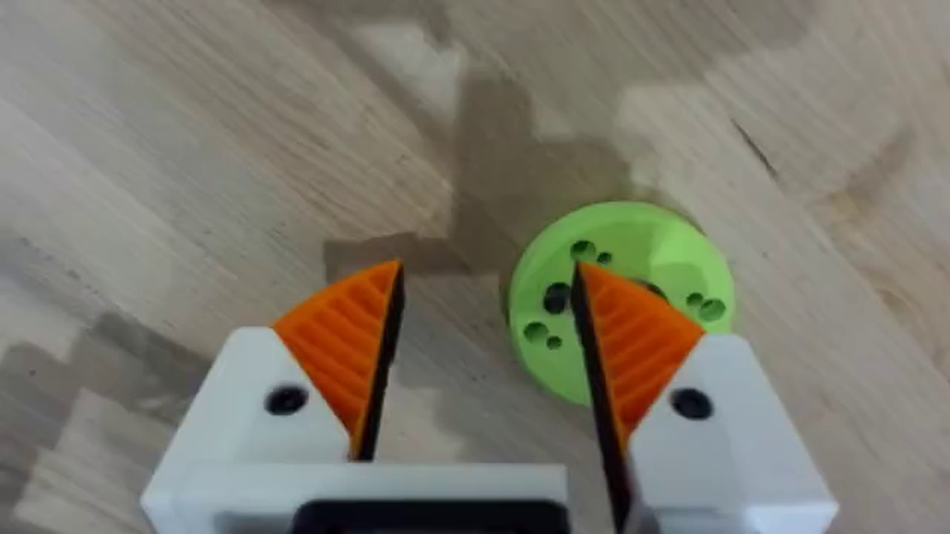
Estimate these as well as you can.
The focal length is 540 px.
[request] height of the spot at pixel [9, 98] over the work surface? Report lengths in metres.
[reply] 0.000
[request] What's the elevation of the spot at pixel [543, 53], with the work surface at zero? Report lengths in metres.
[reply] 0.000
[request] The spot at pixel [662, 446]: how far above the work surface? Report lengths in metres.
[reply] 0.141
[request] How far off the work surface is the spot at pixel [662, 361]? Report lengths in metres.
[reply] 0.121
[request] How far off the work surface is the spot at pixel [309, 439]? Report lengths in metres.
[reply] 0.137
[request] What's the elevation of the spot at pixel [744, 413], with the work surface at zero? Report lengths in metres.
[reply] 0.136
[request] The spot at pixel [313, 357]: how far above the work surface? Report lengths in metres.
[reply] 0.115
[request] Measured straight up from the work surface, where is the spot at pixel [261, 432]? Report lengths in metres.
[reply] 0.135
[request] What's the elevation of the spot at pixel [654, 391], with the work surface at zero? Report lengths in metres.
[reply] 0.129
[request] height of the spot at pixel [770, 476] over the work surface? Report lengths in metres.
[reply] 0.147
